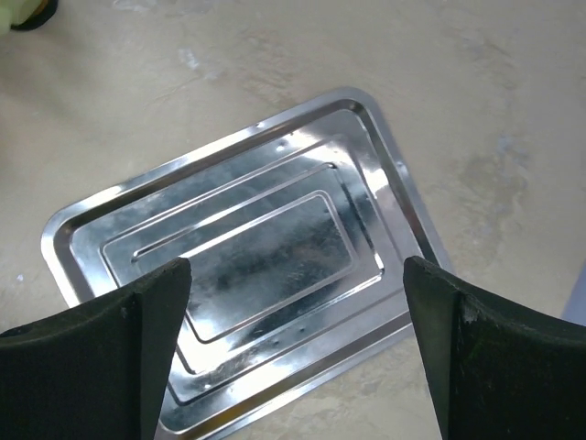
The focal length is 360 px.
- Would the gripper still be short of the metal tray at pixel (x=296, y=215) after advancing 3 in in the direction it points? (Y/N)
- Y
